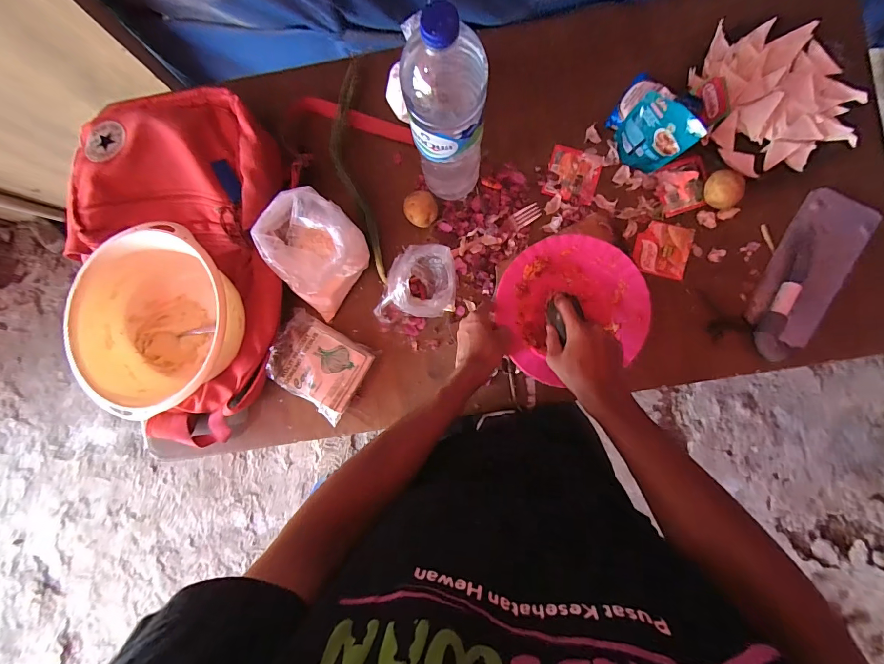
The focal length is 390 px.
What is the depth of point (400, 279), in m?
0.515
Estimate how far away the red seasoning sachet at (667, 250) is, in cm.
59.3
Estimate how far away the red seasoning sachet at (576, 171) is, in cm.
60.6
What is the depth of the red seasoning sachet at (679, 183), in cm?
59.3
